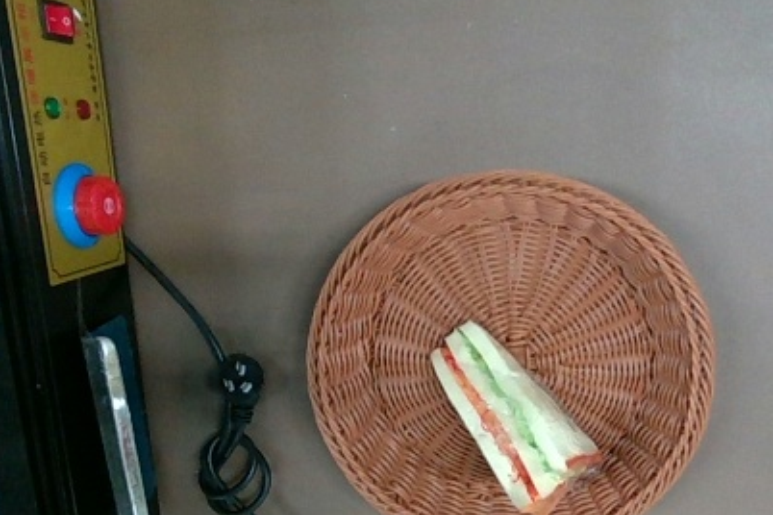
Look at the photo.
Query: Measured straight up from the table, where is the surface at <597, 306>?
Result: 1.5 centimetres.
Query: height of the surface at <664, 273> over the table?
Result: 5.6 centimetres.
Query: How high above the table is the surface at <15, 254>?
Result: 12.7 centimetres.
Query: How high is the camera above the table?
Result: 56.8 centimetres.
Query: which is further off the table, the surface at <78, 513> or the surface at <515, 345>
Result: The surface at <78, 513>.
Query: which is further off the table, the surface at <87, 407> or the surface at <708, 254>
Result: The surface at <87, 407>.
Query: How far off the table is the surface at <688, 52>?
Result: 0.0 centimetres.
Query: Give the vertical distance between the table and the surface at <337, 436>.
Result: 5.4 centimetres.
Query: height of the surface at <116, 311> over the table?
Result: 3.6 centimetres.
